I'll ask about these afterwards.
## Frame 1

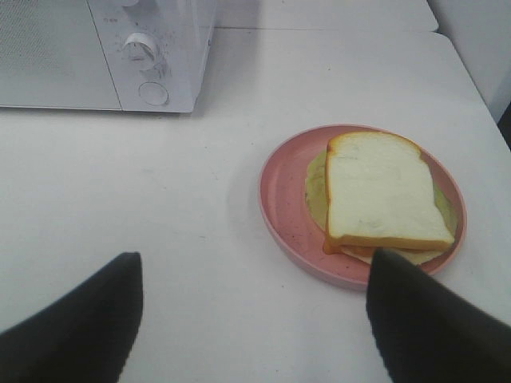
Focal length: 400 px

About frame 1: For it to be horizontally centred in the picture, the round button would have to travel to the right.
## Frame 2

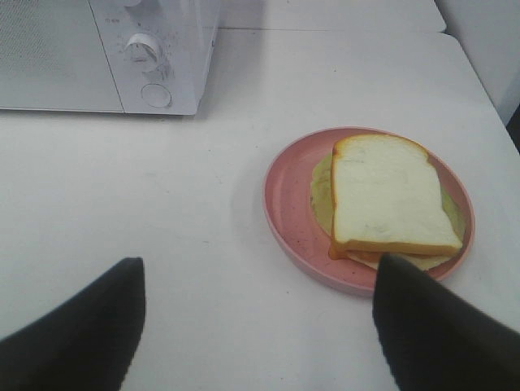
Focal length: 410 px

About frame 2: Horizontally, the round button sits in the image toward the left.
